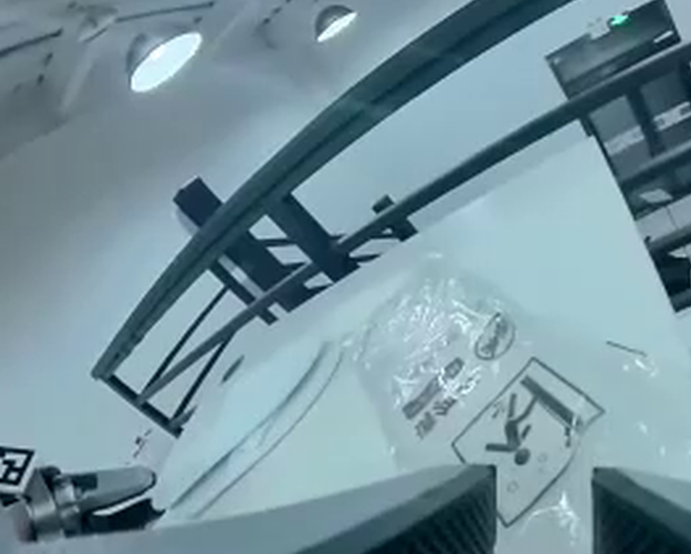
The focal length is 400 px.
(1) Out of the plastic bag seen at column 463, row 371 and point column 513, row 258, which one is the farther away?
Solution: Point column 513, row 258
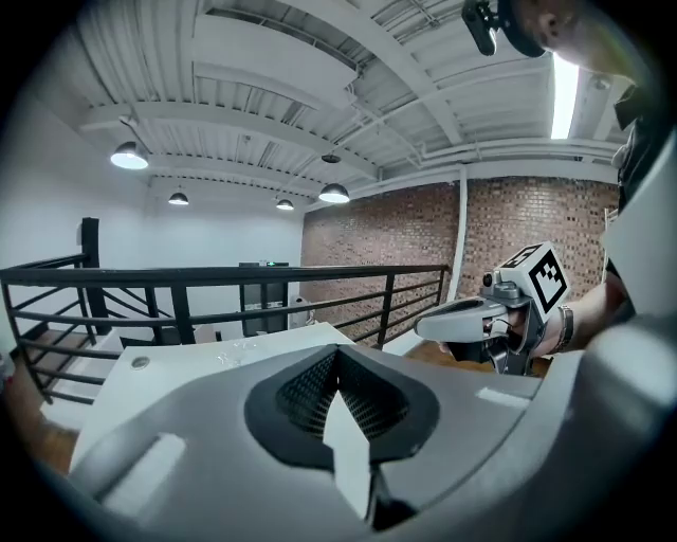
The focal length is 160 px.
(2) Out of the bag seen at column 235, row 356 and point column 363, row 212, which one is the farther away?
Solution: Point column 363, row 212
